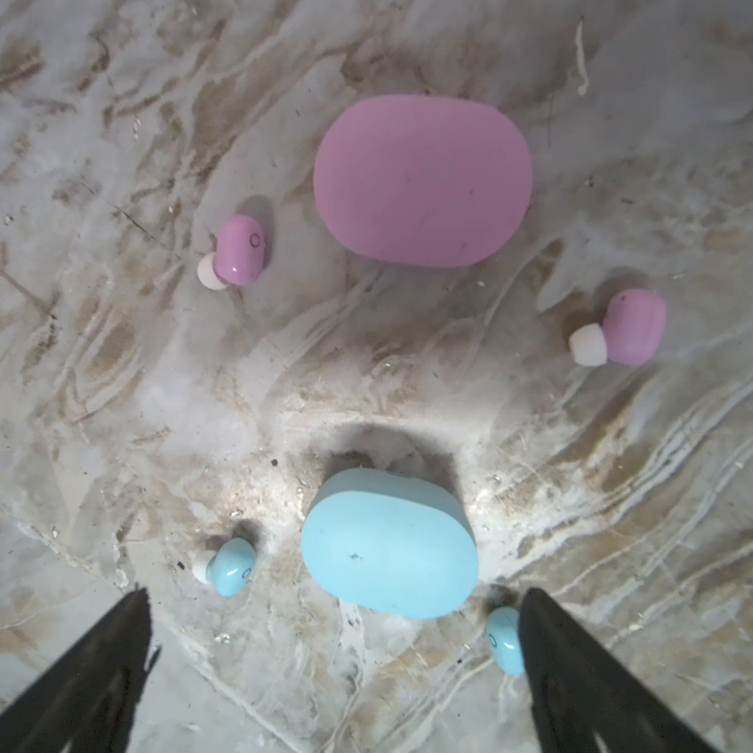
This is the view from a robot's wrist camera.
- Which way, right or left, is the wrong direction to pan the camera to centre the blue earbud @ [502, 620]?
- Left.
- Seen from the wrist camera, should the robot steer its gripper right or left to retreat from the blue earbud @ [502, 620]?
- Left.
